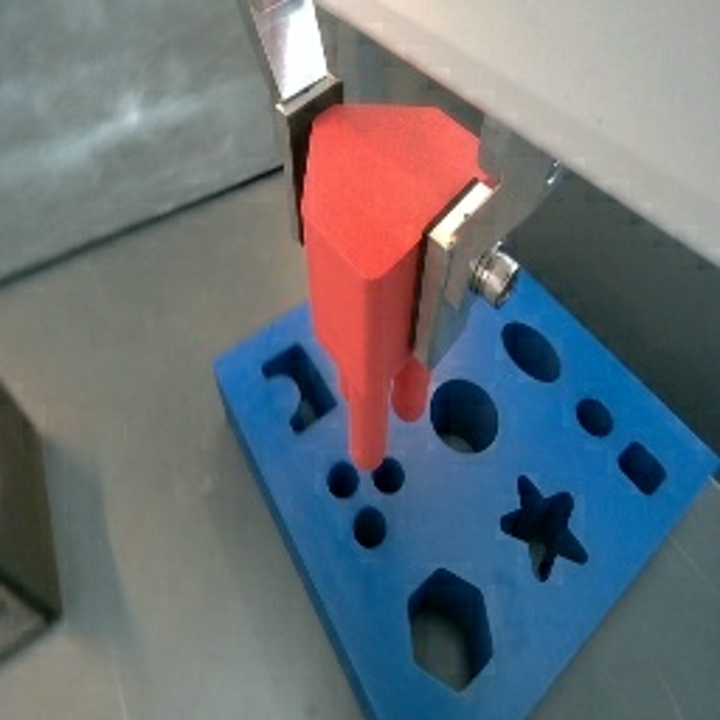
- Camera-to-spot at x=389, y=296 range? Reply in plain English.
- The depth of the spot at x=389, y=296 is 11.1 cm.
- What's the z-distance of the spot at x=670, y=631 from the camera? Reply in plain English.
- Relative to the camera, the spot at x=670, y=631 sits at a depth of 25.9 cm.
- Give me the depth of the spot at x=696, y=561. Reply in plain English.
- Relative to the camera, the spot at x=696, y=561 sits at a depth of 28.0 cm.
- Checking: how far is the spot at x=212, y=597 from my camera right now? Reply in plain English.
- Seen from the camera, the spot at x=212, y=597 lies at a depth of 27.1 cm.
- Tell me the distance from the camera to the spot at x=445, y=240. Reply in plain English.
- The estimated depth of the spot at x=445, y=240 from the camera is 10.5 cm.
